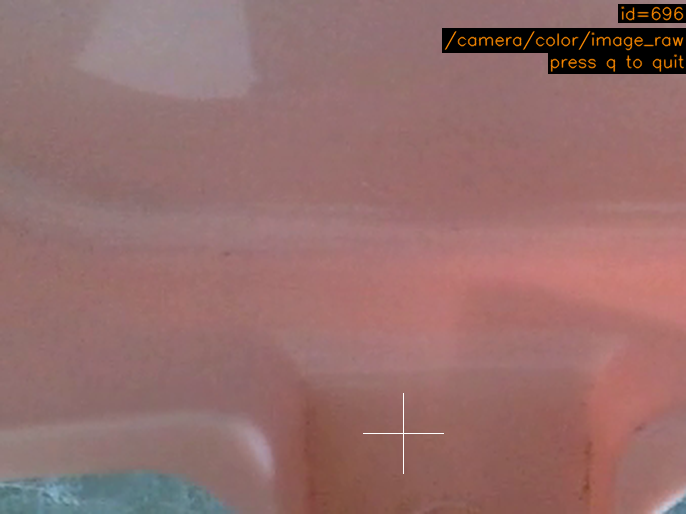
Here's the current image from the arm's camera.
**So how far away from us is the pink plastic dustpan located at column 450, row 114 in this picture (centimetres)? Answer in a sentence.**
The camera is 7.8 centimetres from the pink plastic dustpan located at column 450, row 114.

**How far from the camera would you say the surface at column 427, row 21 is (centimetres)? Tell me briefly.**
About 7.6 centimetres.

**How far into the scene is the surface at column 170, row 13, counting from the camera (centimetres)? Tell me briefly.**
7.9 centimetres from the camera.

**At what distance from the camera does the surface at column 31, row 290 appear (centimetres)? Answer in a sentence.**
Its depth is about 7.3 centimetres.

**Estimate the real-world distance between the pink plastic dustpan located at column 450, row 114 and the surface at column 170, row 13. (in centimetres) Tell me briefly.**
Straight line: 2.8 centimetres.

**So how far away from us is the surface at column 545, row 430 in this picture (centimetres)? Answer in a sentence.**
I'd estimate 5.9 centimetres.

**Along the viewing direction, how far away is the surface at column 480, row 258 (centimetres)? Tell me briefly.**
Somewhere near 7.3 centimetres.

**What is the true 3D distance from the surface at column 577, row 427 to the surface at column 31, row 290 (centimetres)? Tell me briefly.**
Around 4.8 centimetres, point to point.

